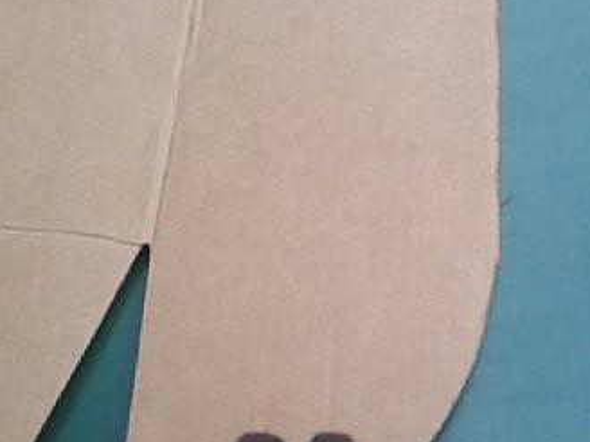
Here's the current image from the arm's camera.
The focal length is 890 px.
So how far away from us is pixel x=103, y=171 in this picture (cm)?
Depth: 23.7 centimetres.
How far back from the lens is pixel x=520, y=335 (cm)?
Approximately 21.7 centimetres.
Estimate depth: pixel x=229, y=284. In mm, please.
It's roughly 221 millimetres from the lens.
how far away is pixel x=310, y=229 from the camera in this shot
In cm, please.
22.9 centimetres, roughly.
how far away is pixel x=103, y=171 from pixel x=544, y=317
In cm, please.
Close to 11.9 centimetres.
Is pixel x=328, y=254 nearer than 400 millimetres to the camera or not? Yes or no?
Yes.
